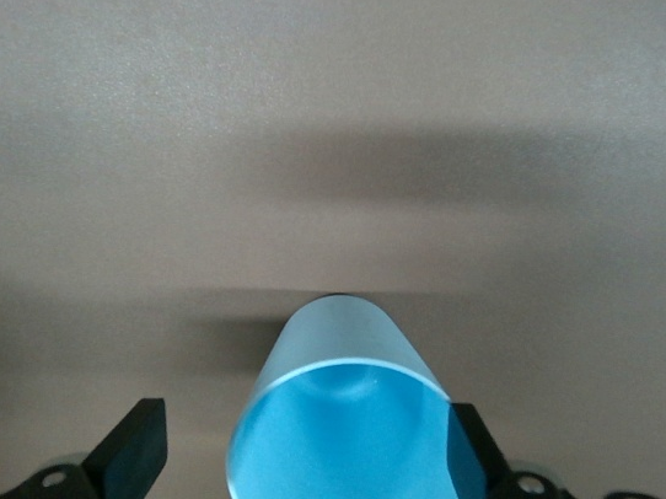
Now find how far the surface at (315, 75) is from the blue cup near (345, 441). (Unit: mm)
approx. 156 millimetres
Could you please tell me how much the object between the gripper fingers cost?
I'm sorry, but its price can't be told from the photo.
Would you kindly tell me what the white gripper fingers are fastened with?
The fingers are black, with round silvery fasteners.
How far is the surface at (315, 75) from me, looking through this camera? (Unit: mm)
approx. 195 millimetres
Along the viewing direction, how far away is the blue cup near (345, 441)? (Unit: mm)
approx. 207 millimetres
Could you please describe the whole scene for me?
A light blue, cup-like object with an open, rounded rim is at the bottom centre, in front of a plain greyish-beige surface. Dark gripper fingers reach in from the lower left and lower right, with the right one close beside the blue object. Soft, blurry shadows fall across the surface.
